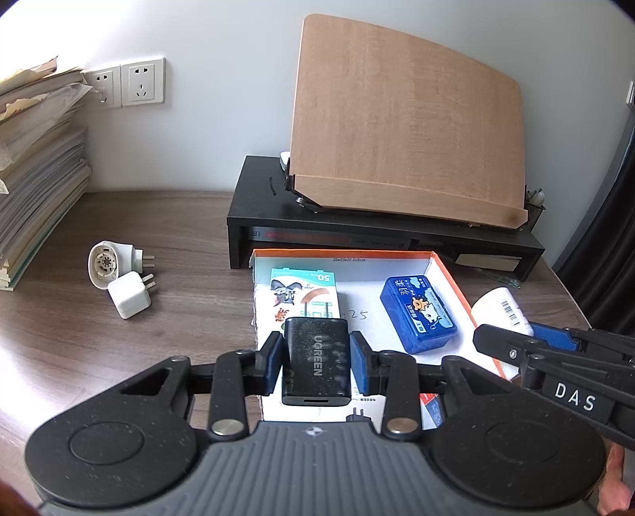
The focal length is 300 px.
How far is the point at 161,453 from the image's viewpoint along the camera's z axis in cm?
4.7

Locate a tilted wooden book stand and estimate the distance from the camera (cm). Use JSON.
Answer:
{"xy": [405, 131], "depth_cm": 34.6}

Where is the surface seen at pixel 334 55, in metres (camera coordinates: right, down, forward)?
(0.023, -0.279, 0.307)

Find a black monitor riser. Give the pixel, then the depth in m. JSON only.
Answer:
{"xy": [370, 222], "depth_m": 0.342}

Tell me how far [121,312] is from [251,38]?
1.398 feet

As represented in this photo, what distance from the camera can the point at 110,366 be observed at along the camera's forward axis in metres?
0.232

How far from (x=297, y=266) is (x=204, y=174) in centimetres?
28.9

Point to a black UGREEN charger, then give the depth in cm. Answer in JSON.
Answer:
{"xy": [315, 357], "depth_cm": 13.9}

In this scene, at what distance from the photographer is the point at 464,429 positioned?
2.14 inches

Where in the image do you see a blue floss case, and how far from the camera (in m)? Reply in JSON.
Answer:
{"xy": [417, 313], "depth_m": 0.301}

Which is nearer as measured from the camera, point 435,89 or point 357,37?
point 357,37

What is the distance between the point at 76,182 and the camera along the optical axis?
0.399 metres

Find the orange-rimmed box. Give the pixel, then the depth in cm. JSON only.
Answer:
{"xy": [341, 253], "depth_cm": 34.0}

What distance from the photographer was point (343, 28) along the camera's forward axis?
0.298 metres

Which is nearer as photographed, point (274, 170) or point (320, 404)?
point (320, 404)

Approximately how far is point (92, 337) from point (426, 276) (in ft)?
1.367

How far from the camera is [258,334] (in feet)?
0.961

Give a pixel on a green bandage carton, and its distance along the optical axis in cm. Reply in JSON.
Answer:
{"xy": [303, 291], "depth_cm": 30.2}

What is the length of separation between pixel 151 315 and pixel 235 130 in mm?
329

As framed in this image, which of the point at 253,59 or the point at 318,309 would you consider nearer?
the point at 318,309

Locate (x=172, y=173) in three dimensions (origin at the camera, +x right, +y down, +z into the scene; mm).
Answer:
(-264, -180, 478)

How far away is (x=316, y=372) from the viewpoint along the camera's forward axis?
13.5cm

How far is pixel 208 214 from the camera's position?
443 millimetres
